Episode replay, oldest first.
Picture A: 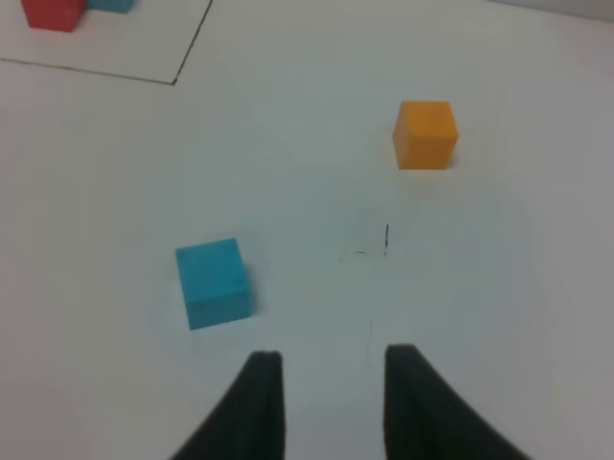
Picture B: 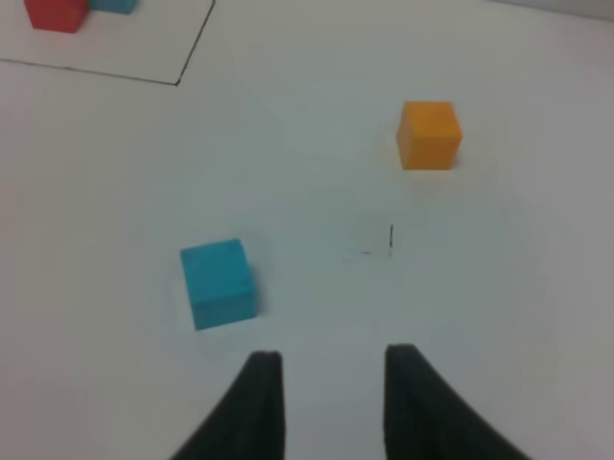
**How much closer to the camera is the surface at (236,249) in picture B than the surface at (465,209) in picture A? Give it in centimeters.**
8.5 cm.

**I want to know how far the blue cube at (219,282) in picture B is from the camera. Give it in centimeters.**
36.1 cm.

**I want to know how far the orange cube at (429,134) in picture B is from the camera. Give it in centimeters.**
45.0 cm.

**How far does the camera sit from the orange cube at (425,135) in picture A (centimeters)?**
45.0 cm.

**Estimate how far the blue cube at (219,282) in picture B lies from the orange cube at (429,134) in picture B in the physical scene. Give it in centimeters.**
20.5 cm.

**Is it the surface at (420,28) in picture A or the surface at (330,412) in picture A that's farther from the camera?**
The surface at (420,28) in picture A.

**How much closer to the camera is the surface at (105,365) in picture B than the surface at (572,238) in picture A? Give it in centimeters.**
8.4 cm.

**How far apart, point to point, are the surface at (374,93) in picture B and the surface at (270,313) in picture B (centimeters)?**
25.3 cm.

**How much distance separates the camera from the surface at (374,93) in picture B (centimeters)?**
54.1 cm.

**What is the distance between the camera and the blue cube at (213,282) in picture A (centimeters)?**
36.1 cm.

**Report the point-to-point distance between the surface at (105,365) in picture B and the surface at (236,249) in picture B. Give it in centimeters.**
10.9 cm.

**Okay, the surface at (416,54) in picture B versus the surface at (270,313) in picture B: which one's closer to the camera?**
The surface at (270,313) in picture B.

